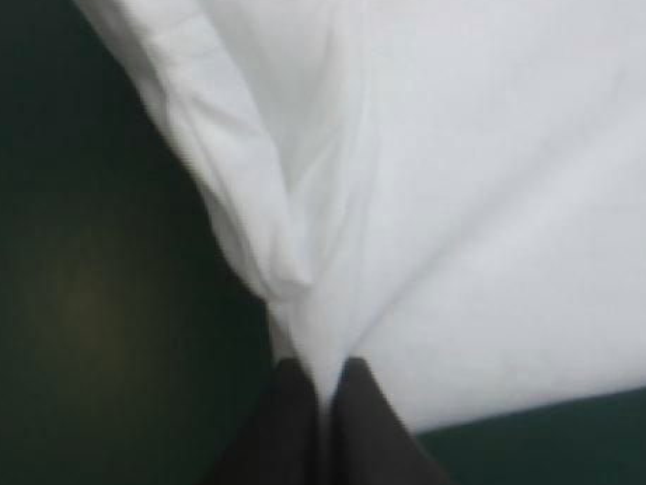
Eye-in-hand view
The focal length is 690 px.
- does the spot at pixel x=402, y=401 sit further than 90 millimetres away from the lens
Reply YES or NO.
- YES
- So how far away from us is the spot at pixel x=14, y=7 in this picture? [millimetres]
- 215 millimetres
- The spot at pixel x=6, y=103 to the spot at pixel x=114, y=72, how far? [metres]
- 0.036 metres
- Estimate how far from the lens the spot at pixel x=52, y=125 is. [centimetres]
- 22.0 centimetres
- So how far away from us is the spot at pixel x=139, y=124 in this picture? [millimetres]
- 218 millimetres
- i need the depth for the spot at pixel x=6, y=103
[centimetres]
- 21.9 centimetres
